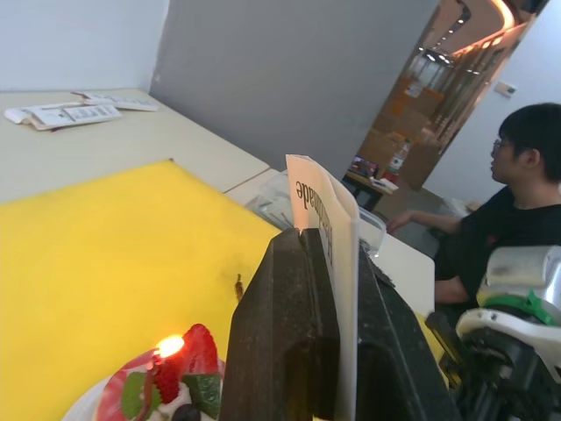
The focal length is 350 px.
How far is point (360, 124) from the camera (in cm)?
82.2
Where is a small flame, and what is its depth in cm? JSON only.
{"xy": [172, 344], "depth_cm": 20.6}
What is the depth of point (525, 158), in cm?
84.6
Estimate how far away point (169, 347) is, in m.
0.204
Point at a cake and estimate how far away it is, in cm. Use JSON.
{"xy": [172, 383], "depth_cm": 18.5}
